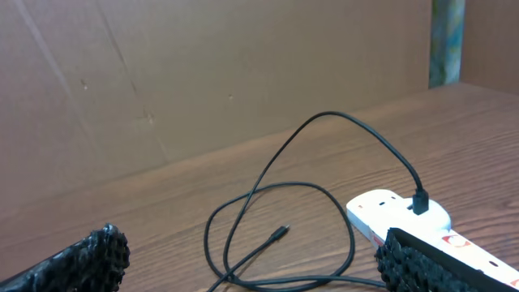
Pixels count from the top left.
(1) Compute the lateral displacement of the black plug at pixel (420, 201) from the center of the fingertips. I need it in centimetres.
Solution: 16.0 to the right
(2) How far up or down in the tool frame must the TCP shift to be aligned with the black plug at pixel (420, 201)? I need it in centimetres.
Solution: 8.6 down
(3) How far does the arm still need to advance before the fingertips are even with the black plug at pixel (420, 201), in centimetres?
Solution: 14.0
